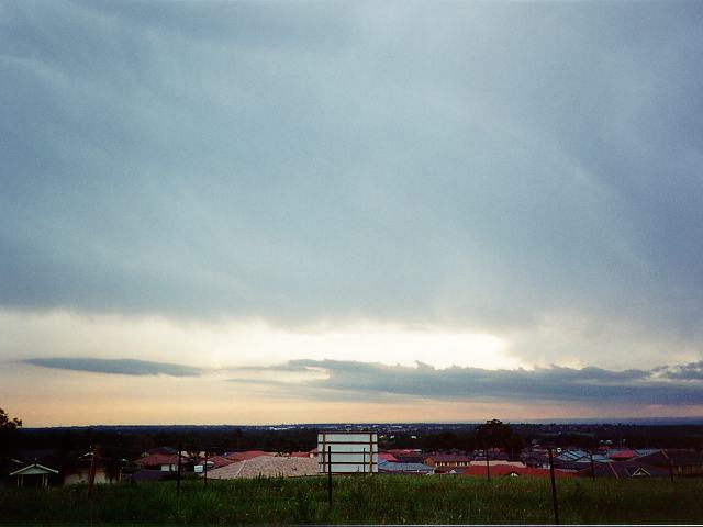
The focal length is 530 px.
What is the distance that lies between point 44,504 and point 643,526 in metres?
14.5

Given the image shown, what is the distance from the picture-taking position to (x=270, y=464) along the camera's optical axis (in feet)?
108

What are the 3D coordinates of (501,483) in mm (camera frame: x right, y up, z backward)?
(5367, -7955, -19023)

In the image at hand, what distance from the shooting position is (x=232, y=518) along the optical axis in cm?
1264

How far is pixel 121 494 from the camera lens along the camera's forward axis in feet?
48.8

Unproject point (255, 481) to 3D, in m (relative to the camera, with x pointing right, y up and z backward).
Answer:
(-3.35, -7.64, -18.22)

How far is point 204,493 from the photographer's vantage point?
1517 centimetres

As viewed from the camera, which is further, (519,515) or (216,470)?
(216,470)

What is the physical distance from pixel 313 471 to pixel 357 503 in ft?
57.6

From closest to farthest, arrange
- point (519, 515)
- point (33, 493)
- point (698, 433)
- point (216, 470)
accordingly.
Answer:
point (519, 515), point (33, 493), point (698, 433), point (216, 470)

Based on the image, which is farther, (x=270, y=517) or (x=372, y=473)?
(x=372, y=473)

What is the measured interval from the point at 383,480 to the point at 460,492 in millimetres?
4750

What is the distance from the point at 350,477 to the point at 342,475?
46.6 inches

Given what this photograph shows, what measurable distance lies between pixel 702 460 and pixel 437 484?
39.5 feet

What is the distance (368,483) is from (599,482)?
26.8ft

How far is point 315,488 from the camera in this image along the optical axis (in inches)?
677

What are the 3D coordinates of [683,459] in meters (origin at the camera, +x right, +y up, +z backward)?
(16.47, -9.80, -26.56)

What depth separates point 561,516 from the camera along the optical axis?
12365 millimetres

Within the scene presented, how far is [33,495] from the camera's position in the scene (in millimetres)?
14713

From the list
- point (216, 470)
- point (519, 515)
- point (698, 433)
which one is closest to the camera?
point (519, 515)

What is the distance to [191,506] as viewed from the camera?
43.9ft

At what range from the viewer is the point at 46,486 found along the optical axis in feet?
56.4

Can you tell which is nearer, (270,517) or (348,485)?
(270,517)
